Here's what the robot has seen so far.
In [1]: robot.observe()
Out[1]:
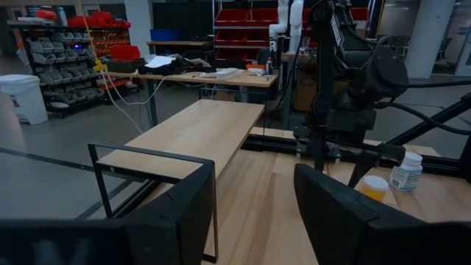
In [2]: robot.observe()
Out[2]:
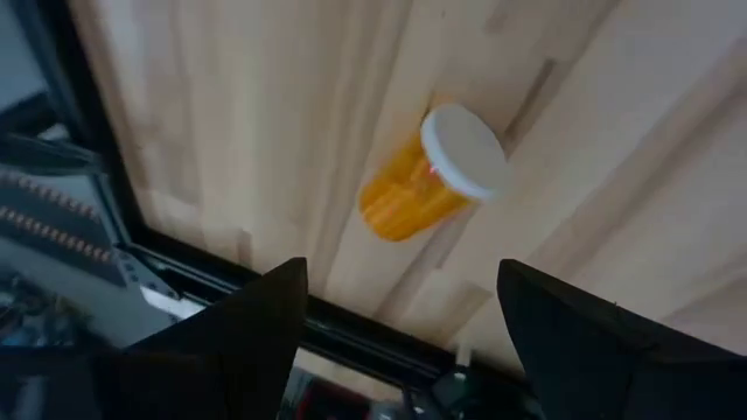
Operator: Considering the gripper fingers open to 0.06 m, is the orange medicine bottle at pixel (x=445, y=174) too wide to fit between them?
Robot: No.
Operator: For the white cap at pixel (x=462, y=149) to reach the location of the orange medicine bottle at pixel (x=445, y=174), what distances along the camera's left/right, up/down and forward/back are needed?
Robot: Left 0.008 m, down 0.011 m and back 0.005 m.
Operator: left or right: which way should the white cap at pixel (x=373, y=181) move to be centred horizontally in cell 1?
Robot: Left.
